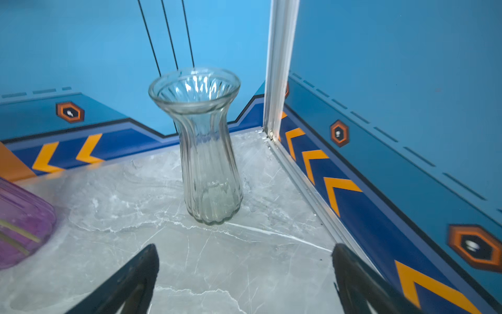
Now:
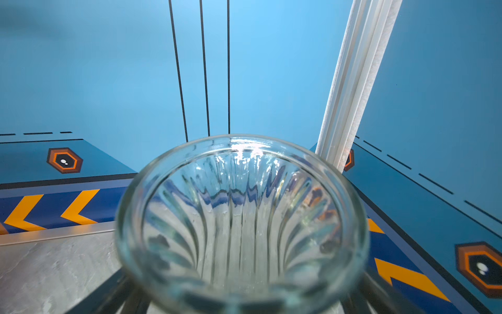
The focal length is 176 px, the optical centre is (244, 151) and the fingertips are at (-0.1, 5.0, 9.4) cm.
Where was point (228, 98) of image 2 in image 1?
[190, 49]
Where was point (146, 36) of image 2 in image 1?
[116, 2]
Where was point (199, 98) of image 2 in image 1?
[166, 51]
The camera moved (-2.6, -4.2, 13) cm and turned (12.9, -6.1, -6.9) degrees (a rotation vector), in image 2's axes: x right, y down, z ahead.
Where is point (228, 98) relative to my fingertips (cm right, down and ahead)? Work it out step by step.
In image 1: (190, 49)
Lens distortion: small
Without the rotation = (190, 49) rotated by (-12.9, 6.1, 6.9) degrees = (223, 94)
Parallax in x = 223 - 228 = -5 px, too small to triangulate
Depth by eye ≈ 28.6 cm
Right of the camera ≈ -2.6 cm
Down from the camera ≈ -8.0 cm
From the fingertips = (right, down, depth) - fingertips = (-2.6, -8.0, 28.6) - (-0.1, 5.0, 9.4) = (-2.5, -13.0, 19.2) cm
Between the fingers? no
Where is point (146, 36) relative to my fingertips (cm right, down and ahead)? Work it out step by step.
In image 1: (116, 2)
Lens distortion: small, but non-square pixels can throw off triangulation
Depth by eye ≈ 23.0 cm
Right of the camera ≈ -12.9 cm
Down from the camera ≈ -14.0 cm
From the fingertips = (right, down, depth) - fingertips = (-12.9, -14.0, 23.0) - (-0.1, 5.0, 9.4) = (-12.8, -19.0, 13.6) cm
Between the fingers? no
